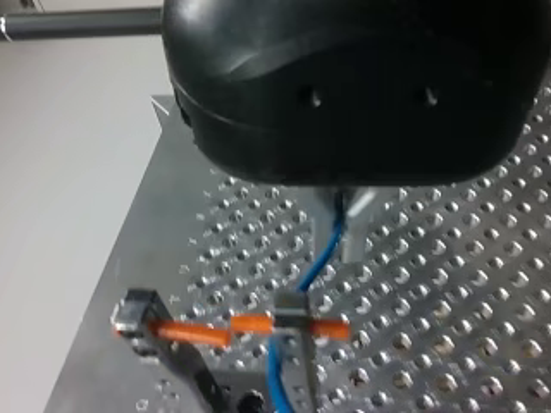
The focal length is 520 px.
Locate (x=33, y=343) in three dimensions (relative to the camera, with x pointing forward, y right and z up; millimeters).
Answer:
(1147, -519, -295)

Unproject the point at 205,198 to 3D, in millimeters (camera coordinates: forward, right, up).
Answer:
(341, -45, 5)

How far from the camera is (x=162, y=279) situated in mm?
303

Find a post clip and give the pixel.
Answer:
(293, 319)

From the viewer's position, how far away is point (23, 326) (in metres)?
1.178

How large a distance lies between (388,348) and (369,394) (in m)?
0.025

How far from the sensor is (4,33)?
608 mm

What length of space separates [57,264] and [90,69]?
79.7cm

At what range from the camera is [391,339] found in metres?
0.257

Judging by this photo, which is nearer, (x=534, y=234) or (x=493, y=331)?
(x=493, y=331)

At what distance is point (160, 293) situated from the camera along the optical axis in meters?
0.297

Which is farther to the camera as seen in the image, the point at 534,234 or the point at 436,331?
the point at 534,234

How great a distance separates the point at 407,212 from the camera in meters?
0.310

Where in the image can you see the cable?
[319,262]

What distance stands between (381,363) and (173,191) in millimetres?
177

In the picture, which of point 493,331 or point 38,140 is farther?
point 38,140

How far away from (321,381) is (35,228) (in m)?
1.290

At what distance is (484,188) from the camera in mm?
313

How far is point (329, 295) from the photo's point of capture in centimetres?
27.9
